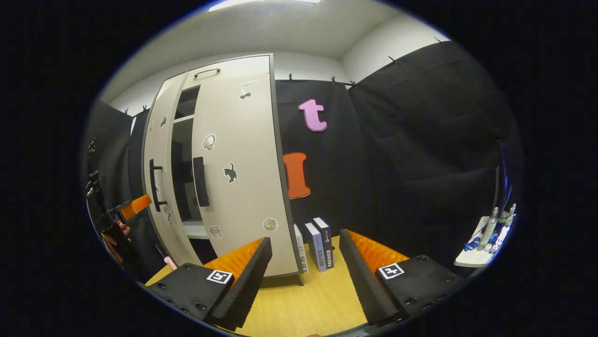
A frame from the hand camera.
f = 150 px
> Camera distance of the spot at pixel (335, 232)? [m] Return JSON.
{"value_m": 1.026}
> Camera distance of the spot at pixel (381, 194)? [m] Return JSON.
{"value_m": 0.984}
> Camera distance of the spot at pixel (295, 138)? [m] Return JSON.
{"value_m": 0.967}
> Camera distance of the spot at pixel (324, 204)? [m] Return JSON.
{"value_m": 1.008}
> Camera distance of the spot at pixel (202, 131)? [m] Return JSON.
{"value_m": 0.356}
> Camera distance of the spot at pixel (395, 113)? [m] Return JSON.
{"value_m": 0.764}
